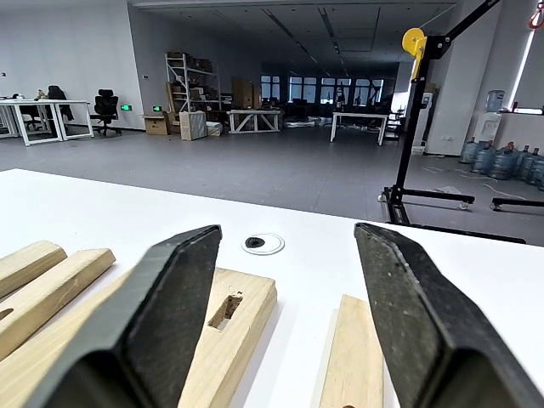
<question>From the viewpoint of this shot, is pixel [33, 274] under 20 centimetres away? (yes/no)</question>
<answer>No.</answer>
